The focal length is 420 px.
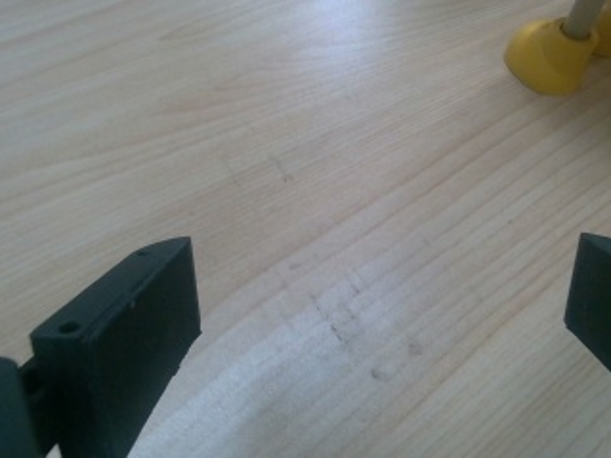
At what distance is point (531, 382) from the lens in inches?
5.66

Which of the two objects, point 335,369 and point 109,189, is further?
point 109,189

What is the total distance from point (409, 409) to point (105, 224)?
0.480 ft

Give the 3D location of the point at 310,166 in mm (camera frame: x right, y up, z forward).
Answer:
(3, 29, 196)

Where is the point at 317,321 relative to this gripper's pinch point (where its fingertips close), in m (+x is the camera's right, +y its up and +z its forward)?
(-0.014, -0.028, 0.048)

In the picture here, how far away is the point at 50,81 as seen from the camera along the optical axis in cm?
23.2

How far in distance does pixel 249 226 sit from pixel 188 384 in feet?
0.220

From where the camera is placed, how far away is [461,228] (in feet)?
0.578

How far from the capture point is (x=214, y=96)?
22.2cm

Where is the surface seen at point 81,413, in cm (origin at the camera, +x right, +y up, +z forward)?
(-3.3, -2.7, 6.3)

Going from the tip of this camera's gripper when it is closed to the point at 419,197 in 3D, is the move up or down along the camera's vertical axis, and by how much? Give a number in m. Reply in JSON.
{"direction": "up", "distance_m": 0.022}

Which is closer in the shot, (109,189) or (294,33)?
(109,189)

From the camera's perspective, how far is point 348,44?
0.238 m

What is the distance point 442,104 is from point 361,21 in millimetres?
79

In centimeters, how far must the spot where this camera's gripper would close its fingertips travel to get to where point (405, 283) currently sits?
5.9

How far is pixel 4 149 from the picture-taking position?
21.0 cm

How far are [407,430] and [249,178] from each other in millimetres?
124

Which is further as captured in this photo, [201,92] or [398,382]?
[201,92]

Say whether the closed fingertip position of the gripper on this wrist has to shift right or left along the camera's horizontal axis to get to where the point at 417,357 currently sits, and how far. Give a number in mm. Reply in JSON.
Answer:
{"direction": "right", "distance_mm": 23}

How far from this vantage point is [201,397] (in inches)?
5.89

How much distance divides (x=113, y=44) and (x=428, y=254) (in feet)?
0.694

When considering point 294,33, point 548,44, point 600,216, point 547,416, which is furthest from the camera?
point 294,33

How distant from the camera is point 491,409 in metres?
0.141

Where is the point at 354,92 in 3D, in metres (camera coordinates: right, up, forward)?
(0.026, 0.072, 0.218)

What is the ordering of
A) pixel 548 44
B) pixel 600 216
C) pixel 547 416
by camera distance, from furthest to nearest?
pixel 548 44
pixel 600 216
pixel 547 416

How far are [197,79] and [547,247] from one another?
0.193 metres

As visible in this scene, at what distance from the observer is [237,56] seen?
9.31 inches
